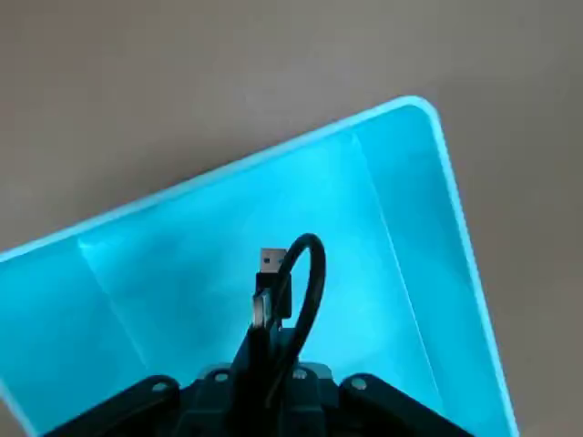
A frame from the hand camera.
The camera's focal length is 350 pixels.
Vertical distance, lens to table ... 0.255 m
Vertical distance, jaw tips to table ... 0.114 m
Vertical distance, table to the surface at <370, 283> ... 0.000 m
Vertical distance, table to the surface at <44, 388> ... 0.077 m
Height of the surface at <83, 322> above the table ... 0.029 m
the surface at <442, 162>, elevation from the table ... 0.091 m
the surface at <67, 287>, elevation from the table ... 0.027 m
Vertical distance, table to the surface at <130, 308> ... 0.000 m
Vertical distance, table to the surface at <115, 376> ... 0.028 m
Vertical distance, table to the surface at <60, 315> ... 0.042 m
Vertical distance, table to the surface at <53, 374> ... 0.069 m
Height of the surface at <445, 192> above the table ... 0.088 m
